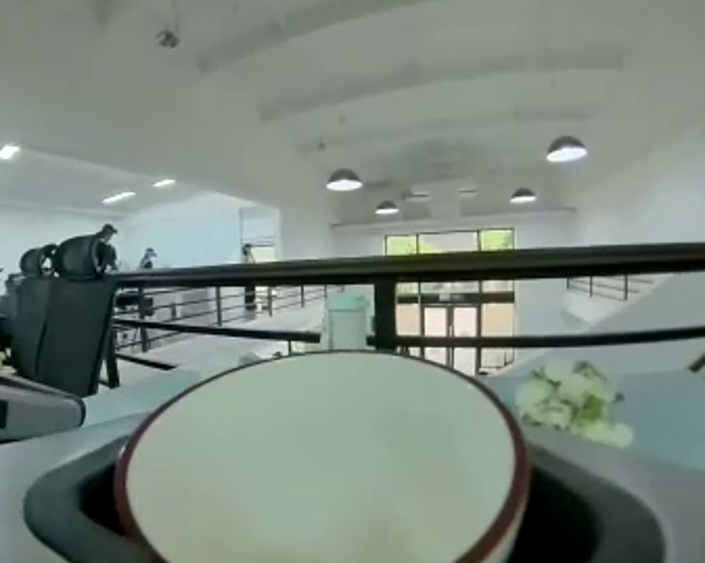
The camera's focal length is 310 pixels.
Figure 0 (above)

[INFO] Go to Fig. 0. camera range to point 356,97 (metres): 4.1
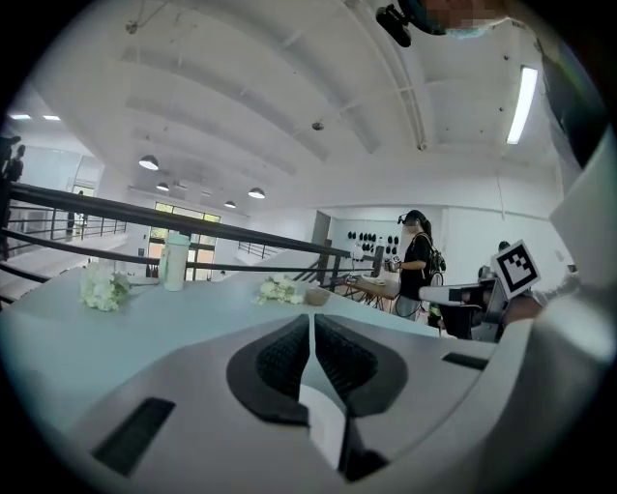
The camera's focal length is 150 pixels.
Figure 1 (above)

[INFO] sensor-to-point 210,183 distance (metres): 4.9
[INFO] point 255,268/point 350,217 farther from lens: point 350,217
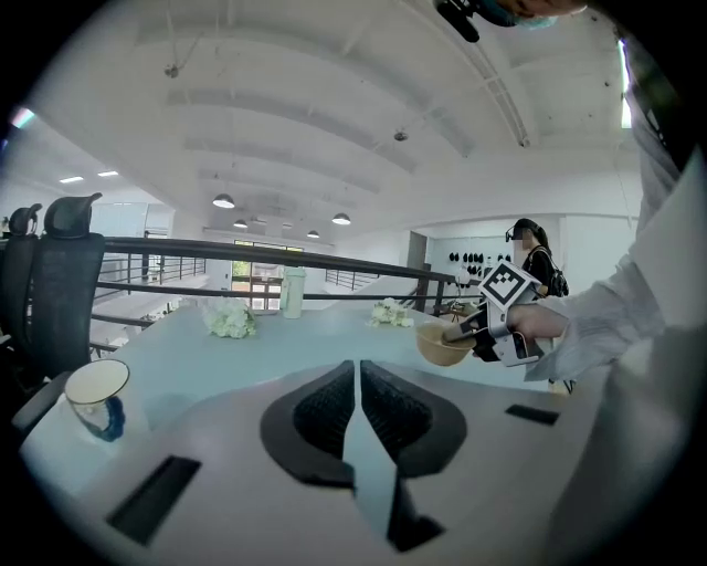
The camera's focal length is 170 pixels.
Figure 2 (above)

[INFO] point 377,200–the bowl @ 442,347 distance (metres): 5.4
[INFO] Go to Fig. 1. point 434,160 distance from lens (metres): 2.2
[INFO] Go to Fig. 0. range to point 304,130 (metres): 5.0
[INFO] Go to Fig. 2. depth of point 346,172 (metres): 4.0
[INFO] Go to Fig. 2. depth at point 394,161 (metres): 3.3
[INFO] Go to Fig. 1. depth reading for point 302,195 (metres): 4.5
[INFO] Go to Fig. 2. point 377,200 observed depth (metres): 4.9
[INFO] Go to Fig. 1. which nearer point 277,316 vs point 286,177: point 277,316
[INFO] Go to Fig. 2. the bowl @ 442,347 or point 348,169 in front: bowl @ 442,347
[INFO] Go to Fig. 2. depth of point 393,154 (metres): 3.2
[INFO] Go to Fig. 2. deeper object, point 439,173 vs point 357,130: point 439,173
